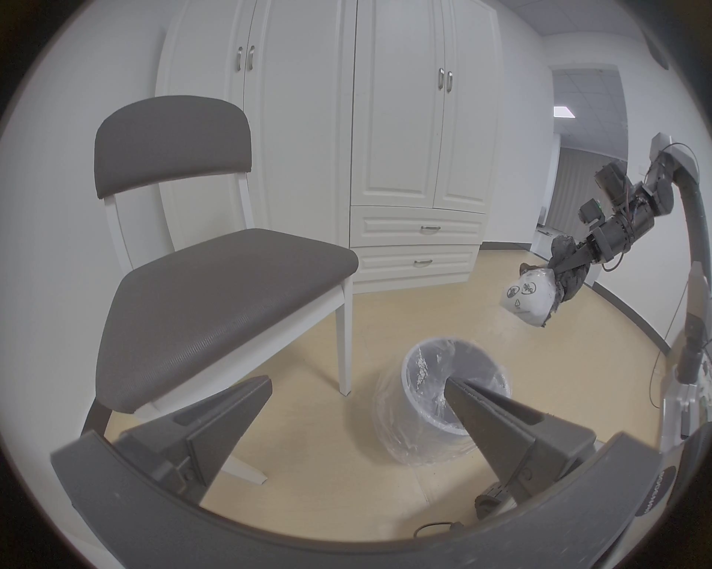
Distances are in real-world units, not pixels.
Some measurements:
How far does the point at <497, 314> sit from the point at <278, 173>? About 120.7cm
Would you say the point at <497, 314> is behind the point at <199, 215>, depth-wise, from the camera's view? Yes
How far from the camera would you say the point at <185, 246> is? About 65.3cm
From this vantage point, how far off is the point at <442, 448>? About 25.8cm
